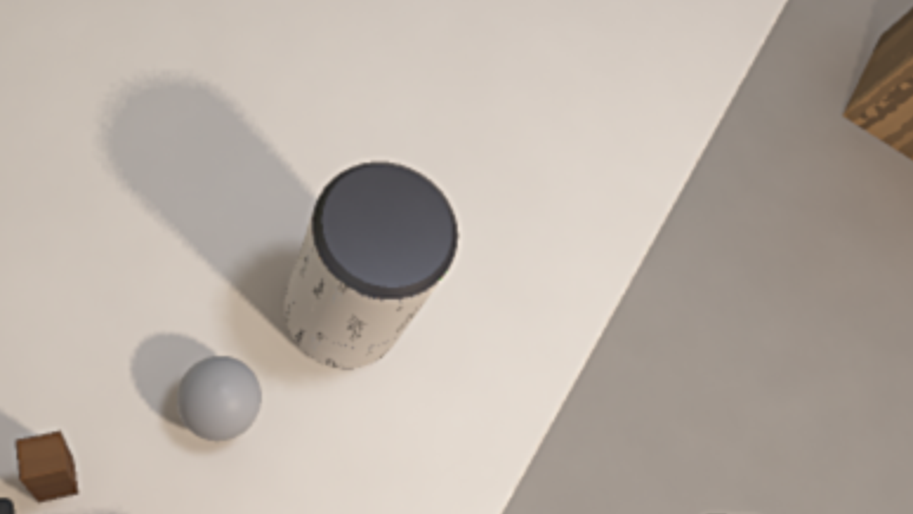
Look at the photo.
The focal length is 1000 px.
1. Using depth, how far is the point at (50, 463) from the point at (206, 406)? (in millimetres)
about 79 mm
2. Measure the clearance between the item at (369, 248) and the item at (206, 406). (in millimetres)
about 32 mm
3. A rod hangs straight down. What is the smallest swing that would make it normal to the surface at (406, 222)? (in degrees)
about 0°
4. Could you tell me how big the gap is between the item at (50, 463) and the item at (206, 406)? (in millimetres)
about 53 mm
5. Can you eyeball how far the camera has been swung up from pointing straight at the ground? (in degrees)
about 26°
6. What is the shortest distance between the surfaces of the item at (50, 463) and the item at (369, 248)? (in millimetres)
about 124 mm
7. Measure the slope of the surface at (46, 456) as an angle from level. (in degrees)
about 0°
